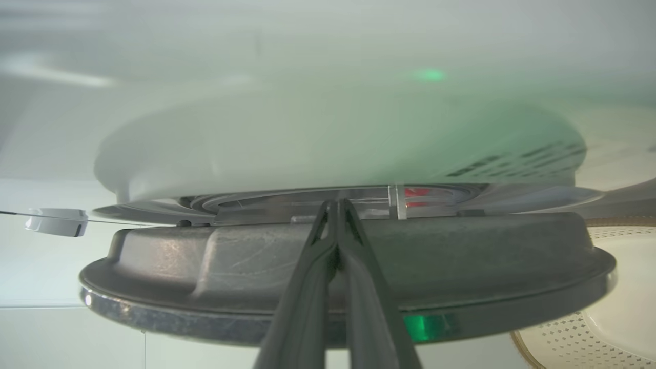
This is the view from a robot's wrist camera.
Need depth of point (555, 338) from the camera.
40.6cm

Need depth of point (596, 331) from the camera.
36.6cm

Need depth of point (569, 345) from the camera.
39.1cm

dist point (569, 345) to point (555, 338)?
2.0cm

